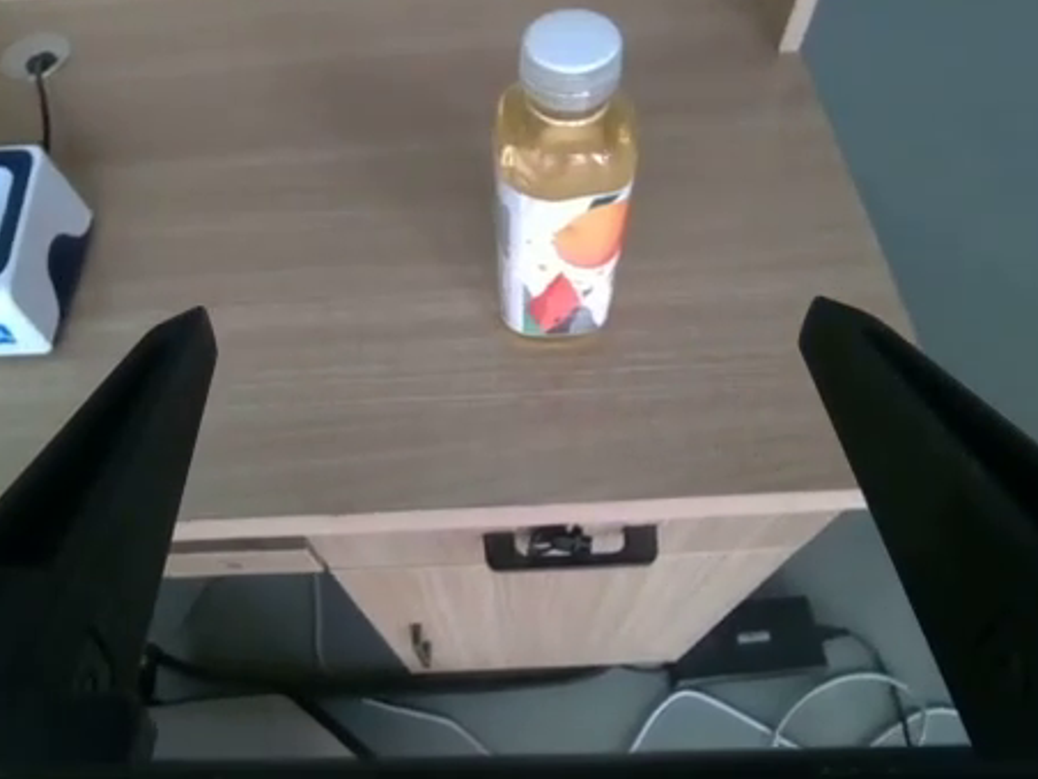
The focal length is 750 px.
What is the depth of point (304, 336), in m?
0.434
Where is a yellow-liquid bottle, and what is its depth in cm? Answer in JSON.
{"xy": [568, 120], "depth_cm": 30.6}
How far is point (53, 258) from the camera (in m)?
0.447
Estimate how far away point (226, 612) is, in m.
1.035
